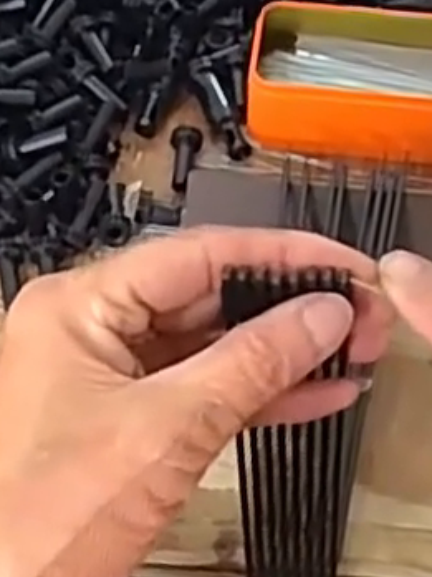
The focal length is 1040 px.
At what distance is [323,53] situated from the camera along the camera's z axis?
0.614m

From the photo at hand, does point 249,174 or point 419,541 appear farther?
point 249,174

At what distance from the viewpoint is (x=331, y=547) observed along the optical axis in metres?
0.454

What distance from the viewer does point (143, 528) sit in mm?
249

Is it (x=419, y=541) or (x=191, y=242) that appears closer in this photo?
(x=191, y=242)

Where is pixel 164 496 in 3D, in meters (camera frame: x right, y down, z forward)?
(-0.012, 0.049, 0.248)

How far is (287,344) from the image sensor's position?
266 mm

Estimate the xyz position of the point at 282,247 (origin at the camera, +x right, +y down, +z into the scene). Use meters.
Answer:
(0.017, -0.011, 0.274)

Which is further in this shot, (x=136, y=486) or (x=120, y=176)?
(x=120, y=176)

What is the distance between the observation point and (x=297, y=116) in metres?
0.581

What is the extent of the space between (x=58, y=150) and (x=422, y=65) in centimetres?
22.1

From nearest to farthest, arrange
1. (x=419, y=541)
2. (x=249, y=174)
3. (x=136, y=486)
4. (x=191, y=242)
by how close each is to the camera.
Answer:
(x=136, y=486)
(x=191, y=242)
(x=419, y=541)
(x=249, y=174)

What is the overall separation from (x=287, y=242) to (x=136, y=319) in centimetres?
4.4

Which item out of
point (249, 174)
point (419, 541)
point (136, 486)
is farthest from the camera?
point (249, 174)

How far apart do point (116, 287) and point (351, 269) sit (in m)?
0.062

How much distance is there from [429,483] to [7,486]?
0.274 metres

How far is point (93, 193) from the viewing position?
1.795ft

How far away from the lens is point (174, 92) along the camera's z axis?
1.991ft

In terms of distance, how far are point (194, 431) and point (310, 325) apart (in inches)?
1.69

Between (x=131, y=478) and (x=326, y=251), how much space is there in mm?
78

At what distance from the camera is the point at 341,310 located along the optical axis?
0.898ft

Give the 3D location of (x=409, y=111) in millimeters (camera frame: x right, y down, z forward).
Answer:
(107, -97, 567)

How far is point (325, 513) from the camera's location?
0.456 metres
